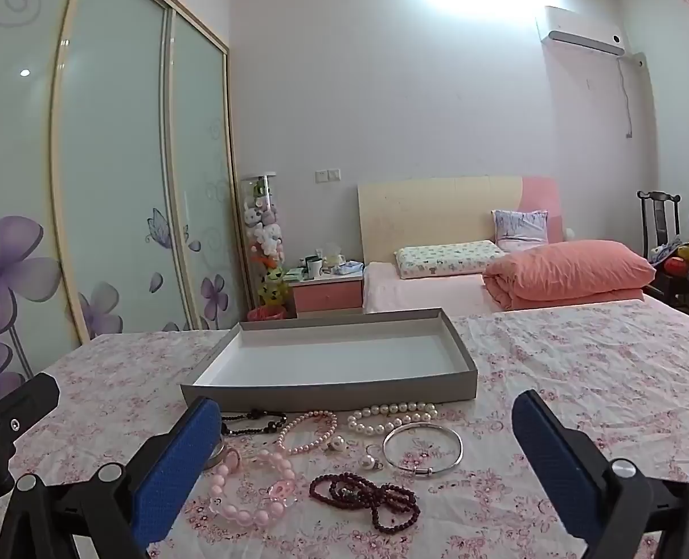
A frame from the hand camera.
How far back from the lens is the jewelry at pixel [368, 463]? 0.25 metres.
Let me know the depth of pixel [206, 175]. 2.01 metres.
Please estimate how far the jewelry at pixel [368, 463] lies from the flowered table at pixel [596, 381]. 0.27 metres.
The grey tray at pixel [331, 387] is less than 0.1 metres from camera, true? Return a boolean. False
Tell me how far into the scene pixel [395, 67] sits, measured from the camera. 2.16 metres.
